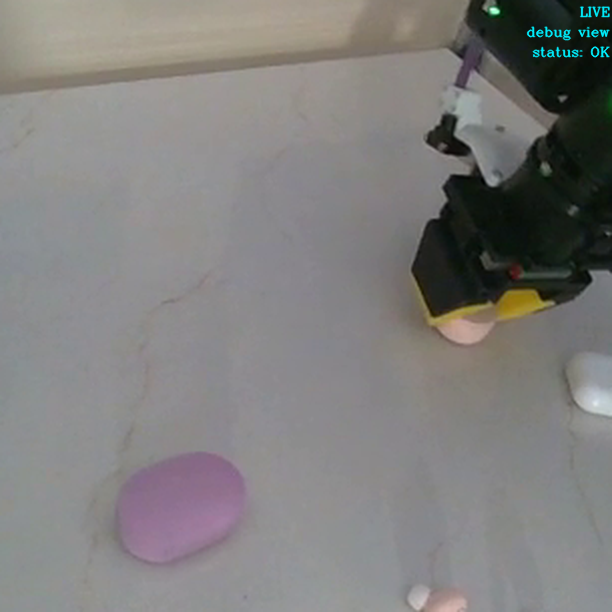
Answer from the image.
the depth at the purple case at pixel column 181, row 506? 35.4 cm
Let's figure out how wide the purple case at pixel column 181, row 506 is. 6.0 cm
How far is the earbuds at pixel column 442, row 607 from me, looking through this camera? 37.1 cm
